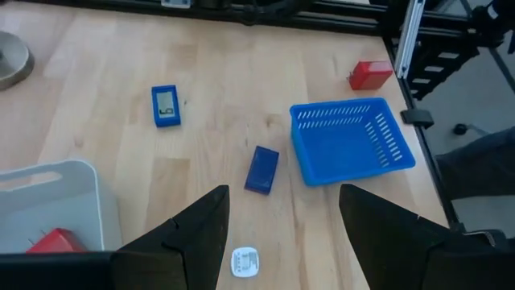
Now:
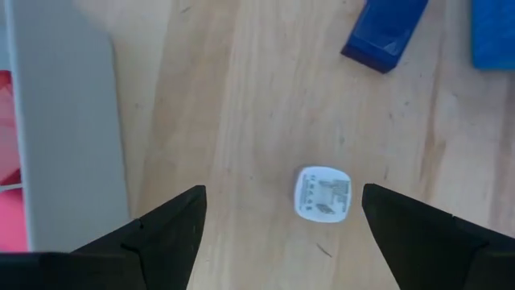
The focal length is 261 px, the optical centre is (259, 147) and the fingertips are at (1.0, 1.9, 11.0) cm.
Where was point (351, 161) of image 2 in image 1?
[259, 243]
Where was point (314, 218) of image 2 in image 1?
[243, 275]
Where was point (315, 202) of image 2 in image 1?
[242, 266]
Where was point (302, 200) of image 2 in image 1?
[235, 267]
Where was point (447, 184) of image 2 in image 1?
[310, 247]
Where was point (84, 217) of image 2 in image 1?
out of view
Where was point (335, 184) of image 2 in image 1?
[249, 255]
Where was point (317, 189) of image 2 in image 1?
[242, 259]
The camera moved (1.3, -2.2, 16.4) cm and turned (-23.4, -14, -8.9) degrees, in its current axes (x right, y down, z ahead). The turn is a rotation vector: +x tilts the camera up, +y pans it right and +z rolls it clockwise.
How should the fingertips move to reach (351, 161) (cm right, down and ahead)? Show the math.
In image 1: (259, 243)
Lens distortion: small
Corrected for the turn = (259, 243) rotated by (23.4, 14, 8.9) degrees = (316, 137)
Disparity in x = 316 - 351 = -35 px
Pixels from centre = 316 - 259 = 57 px
Depth = (focal length * move right - pixels from centre * move ahead) / disparity = (261 * 1.3 - 57 * 16.4) / (-35) = (339.3 - 934.8) / (-35) = -595.5 / (-35) = 17.0 cm
Right of the camera = (x - centre x) * depth / focal length = (351 - 259) * 17.0 / 261 = 6.0 cm
Down from the camera = (y - centre y) * depth / focal length = (161 - 147) * 17.0 / 261 = 0.9 cm
Offset = (right, down, depth) - fingertips = (6.0, 0.9, 17.0) - (1.0, 1.9, 11.0) = (5.0, -1.0, 6.0) cm
Would the fingertips close on that exact spot? no
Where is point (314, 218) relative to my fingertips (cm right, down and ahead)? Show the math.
In image 1: (243, 275)
Lens distortion: small
Corrected for the turn = (243, 275) rotated by (23.4, 14, 8.9) degrees = (296, 161)
Disparity in y = 161 - 218 = -57 px
Pixels from centre = 161 - 147 = 14 px
Depth = (focal length * move down - pixels from centre * move ahead) / disparity = (261 * (-2.2) - 14 * 16.4) / (-57) = (-574.2 - 229.6) / (-57) = -803.8 / (-57) = 14.1 cm
Right of the camera = (x - centre x) * depth / focal length = (314 - 259) * 14.1 / 261 = 3.0 cm
Down from the camera = (y - centre y) * depth / focal length = (218 - 147) * 14.1 / 261 = 3.8 cm
Offset = (right, down, depth) - fingertips = (3.0, 3.8, 14.1) - (1.0, 1.9, 11.0) = (2.0, 1.9, 3.1) cm
Would the fingertips close on that exact spot? no
